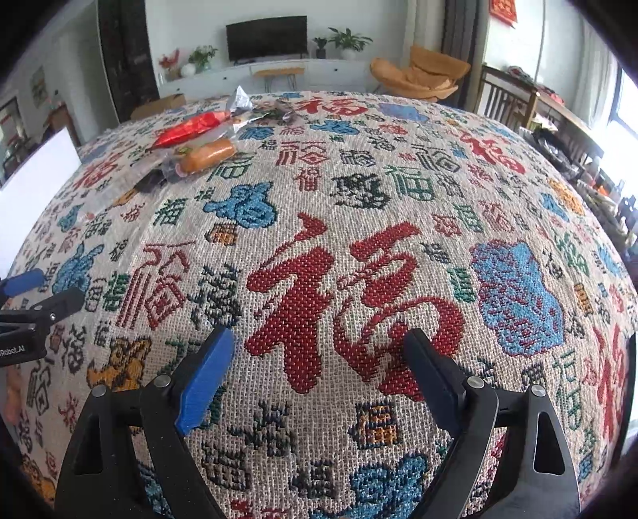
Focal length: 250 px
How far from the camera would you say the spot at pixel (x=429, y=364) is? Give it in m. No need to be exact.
0.08 m
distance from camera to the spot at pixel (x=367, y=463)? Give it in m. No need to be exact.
0.08 m
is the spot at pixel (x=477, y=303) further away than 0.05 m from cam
yes
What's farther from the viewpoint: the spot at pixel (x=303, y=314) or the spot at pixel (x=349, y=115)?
the spot at pixel (x=349, y=115)
